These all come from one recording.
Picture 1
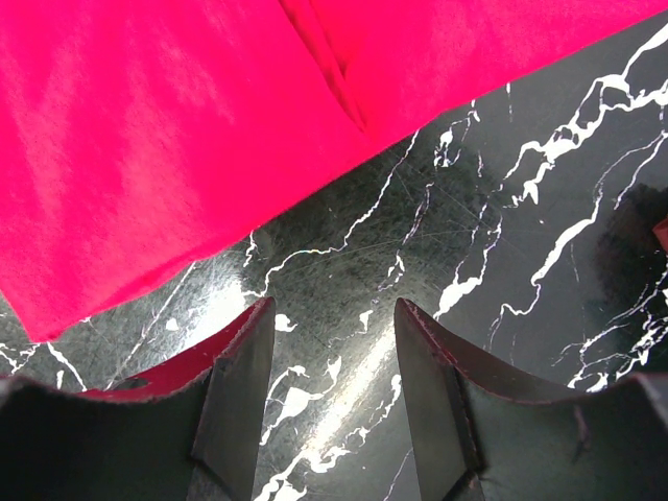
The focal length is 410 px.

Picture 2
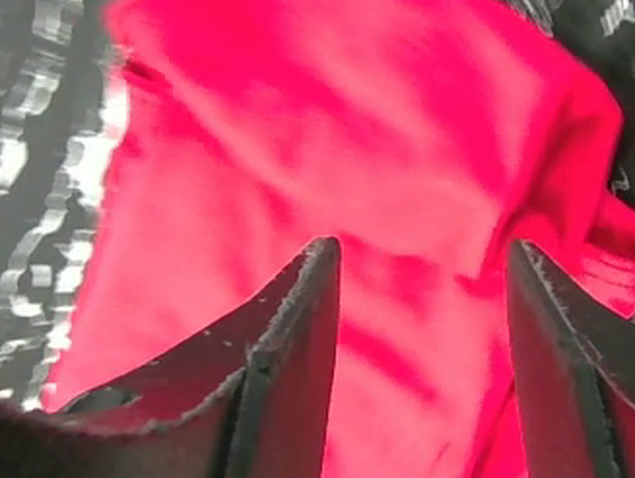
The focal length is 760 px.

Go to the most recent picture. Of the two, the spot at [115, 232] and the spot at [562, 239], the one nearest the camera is the spot at [562, 239].
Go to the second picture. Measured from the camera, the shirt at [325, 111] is 276 millimeters away.
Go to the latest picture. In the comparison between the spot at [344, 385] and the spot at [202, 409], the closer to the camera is the spot at [202, 409].
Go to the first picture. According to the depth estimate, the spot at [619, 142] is 225 millimeters from the camera.
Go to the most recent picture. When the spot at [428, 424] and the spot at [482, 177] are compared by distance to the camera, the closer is the spot at [482, 177].
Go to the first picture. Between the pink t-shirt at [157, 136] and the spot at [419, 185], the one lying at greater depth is the spot at [419, 185].
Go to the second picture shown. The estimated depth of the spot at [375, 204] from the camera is 258 millimeters.
